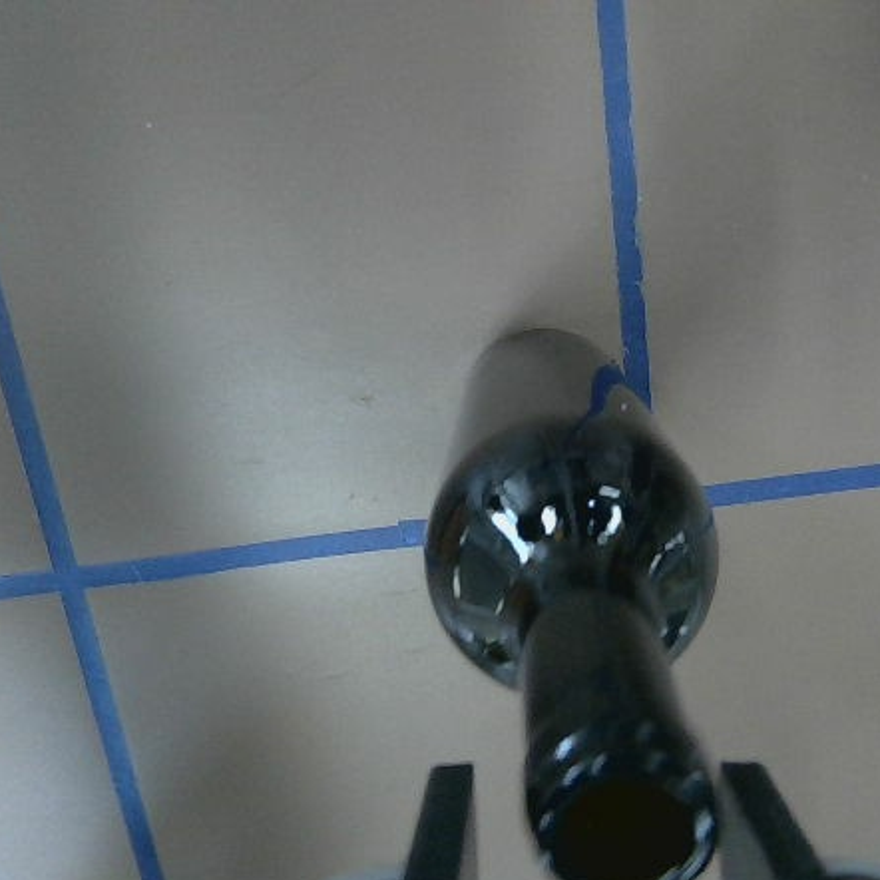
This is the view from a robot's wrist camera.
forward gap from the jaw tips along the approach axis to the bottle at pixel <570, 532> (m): 0.04
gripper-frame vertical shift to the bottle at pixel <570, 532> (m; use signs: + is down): -0.04
